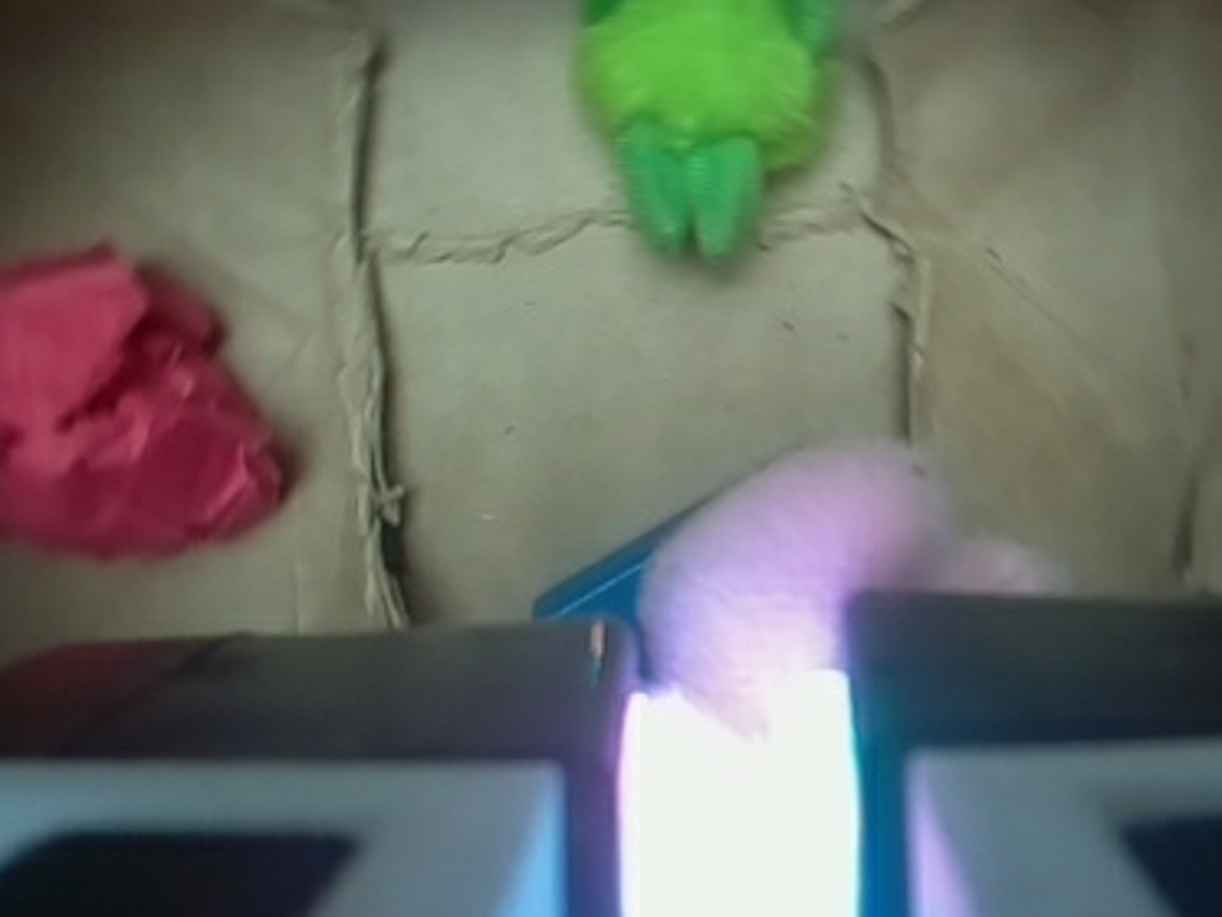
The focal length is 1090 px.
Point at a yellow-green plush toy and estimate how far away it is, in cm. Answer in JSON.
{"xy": [704, 77], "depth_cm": 18.3}
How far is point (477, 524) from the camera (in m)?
0.220
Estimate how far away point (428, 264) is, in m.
0.220
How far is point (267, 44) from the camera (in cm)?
21.5
